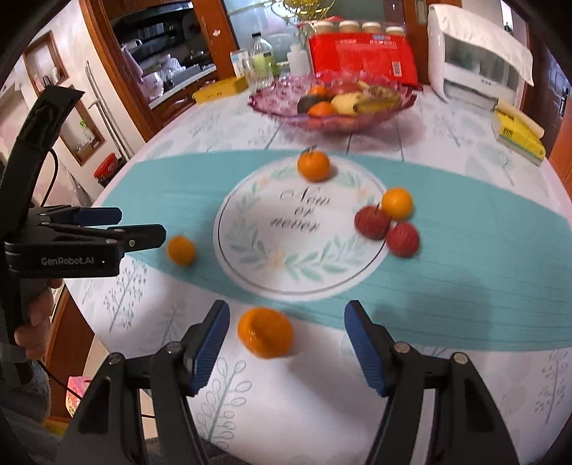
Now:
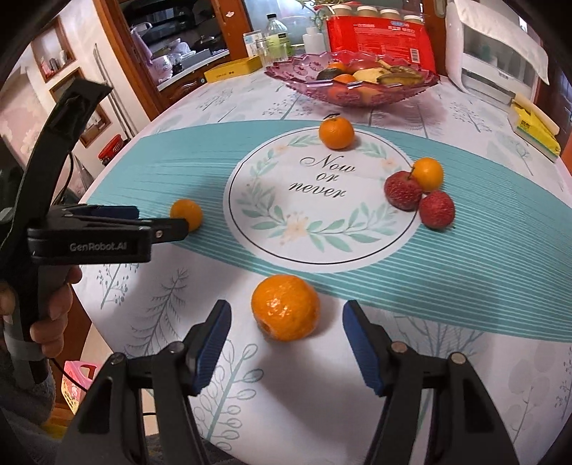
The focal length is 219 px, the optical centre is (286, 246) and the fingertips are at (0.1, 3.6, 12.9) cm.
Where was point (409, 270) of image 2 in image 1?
[374, 296]
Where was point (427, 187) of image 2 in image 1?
[395, 217]
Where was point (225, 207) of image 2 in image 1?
[215, 242]
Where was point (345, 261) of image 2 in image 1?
[317, 290]
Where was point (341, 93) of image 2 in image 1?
[318, 125]
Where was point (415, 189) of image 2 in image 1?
[382, 221]
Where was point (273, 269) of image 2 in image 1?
[256, 298]
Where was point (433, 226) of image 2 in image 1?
[399, 255]
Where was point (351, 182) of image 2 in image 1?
[326, 215]
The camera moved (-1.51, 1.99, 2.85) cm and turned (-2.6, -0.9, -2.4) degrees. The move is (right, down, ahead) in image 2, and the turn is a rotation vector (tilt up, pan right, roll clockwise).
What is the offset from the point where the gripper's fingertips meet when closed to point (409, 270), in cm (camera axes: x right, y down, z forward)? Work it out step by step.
In image 1: (374, 296)
Lens distortion: too large to triangulate
Depth by eye ≈ 14.2 cm
Right of the camera ≈ 9.0 cm
Down from the camera ≈ 1.8 cm
From the fingertips = (right, down, depth) - fingertips = (9.0, 1.8, 14.2) - (0.1, 3.6, 12.9) = (8.9, -1.8, 1.3) cm
Would closing now pinch that exact spot? no
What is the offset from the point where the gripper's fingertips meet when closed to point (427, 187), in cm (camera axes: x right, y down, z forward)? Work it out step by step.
In image 1: (395, 217)
Lens distortion: too large to triangulate
Depth by eye ≈ 16.0 cm
Right of the camera ≈ 12.5 cm
Down from the camera ≈ -5.2 cm
From the fingertips = (right, down, depth) - fingertips = (12.5, -5.2, 16.0) - (0.1, 3.6, 12.9) = (12.4, -8.8, 3.1) cm
Would closing now pinch that exact spot? no
